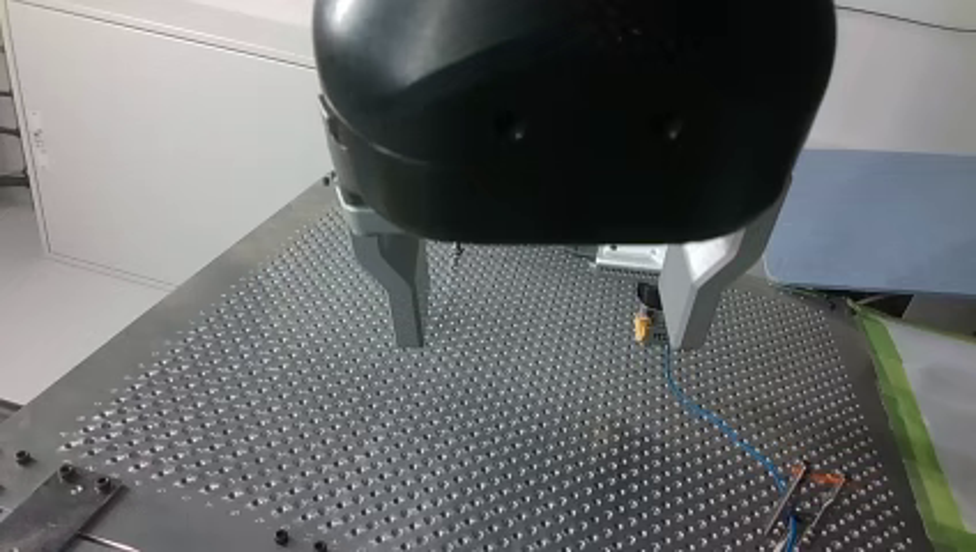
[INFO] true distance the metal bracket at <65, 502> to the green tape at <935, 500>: 76.3 cm
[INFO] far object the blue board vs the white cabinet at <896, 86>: the white cabinet
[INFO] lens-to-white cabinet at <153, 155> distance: 183.7 cm
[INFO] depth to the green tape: 68.4 cm
